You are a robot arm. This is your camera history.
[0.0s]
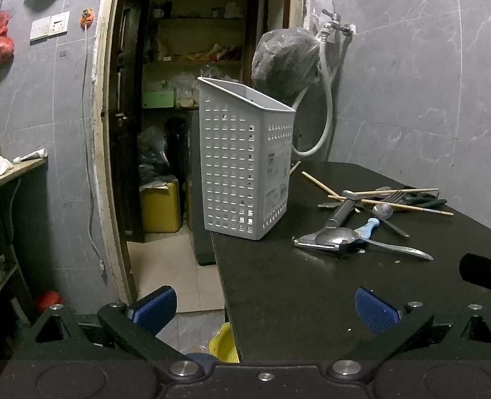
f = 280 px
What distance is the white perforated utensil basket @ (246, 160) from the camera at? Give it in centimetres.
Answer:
Approx. 28.2 centimetres.
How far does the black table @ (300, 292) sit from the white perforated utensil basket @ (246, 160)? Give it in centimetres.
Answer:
Approx. 13.9 centimetres.
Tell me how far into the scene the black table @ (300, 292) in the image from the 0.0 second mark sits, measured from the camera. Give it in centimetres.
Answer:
Approx. 22.2 centimetres.
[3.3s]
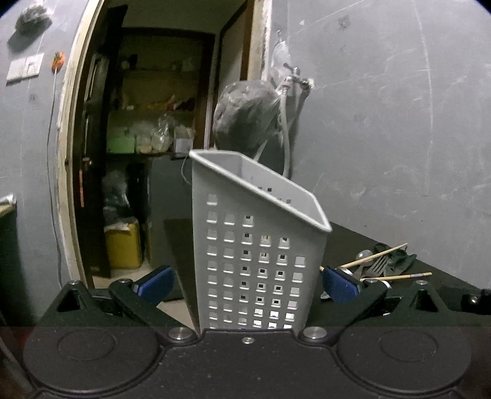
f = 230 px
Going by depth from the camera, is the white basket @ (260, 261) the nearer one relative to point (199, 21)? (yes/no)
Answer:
Yes.
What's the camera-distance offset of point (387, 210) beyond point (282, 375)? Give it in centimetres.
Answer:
Approx. 46.5 centimetres.
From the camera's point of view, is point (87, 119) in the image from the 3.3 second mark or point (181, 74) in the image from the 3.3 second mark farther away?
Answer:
Point (181, 74) in the image from the 3.3 second mark.
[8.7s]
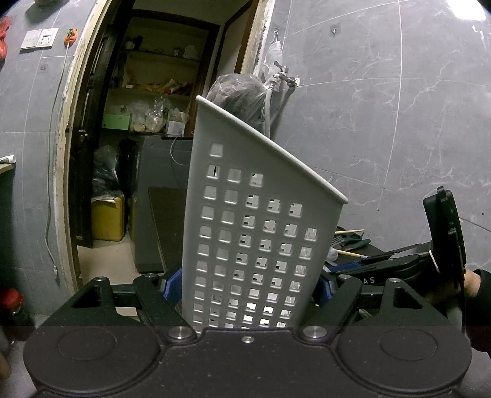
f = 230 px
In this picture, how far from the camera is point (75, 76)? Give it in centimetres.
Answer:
Approx. 57.2 centimetres.
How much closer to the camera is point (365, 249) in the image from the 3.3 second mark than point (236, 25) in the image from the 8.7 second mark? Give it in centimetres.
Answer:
95.9 centimetres.
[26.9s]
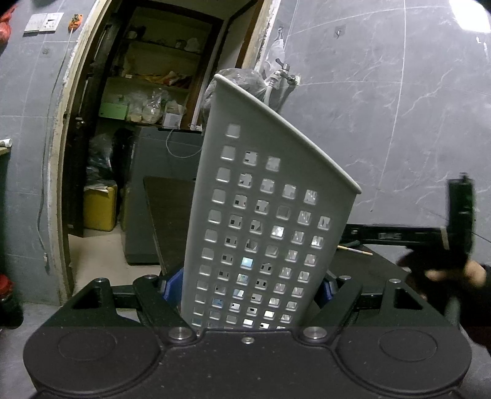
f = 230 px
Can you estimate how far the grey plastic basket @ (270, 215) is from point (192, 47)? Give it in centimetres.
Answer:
Approx. 227.3 centimetres.
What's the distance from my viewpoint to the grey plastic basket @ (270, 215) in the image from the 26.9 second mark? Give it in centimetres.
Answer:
Approx. 10.1 centimetres.
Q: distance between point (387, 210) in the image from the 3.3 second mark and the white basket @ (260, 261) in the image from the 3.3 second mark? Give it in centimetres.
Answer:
Approx. 51.6 centimetres.
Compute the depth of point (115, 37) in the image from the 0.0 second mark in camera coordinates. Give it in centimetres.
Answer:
Approx. 86.4 centimetres.
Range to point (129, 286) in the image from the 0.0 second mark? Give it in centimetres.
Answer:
Approx. 113.9 centimetres.
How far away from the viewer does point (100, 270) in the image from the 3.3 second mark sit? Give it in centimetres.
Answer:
Approx. 139.0 centimetres.
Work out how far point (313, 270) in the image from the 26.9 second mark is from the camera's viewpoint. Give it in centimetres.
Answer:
Approx. 10.6 centimetres.
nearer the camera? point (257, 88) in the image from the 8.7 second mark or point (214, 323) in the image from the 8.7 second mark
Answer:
Point (214, 323) in the image from the 8.7 second mark.
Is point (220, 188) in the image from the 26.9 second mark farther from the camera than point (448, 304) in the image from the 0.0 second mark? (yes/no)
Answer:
No.
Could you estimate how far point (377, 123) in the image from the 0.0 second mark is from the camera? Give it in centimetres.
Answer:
Approx. 72.6 centimetres.
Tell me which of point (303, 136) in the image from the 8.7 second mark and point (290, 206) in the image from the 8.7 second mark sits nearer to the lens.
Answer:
Point (290, 206) in the image from the 8.7 second mark.
